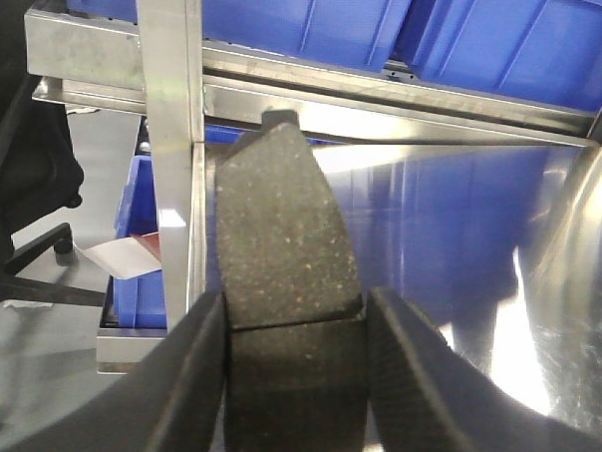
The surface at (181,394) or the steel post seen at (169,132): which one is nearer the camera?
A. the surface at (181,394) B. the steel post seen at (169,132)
A
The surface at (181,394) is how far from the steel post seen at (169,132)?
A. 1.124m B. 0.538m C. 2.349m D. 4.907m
B
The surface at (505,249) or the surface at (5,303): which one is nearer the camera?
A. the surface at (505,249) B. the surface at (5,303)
A
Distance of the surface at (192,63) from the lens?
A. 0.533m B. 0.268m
A
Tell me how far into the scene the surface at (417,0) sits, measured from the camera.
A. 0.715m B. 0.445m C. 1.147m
A
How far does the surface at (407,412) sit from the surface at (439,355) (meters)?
0.012m
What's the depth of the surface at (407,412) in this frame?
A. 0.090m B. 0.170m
A
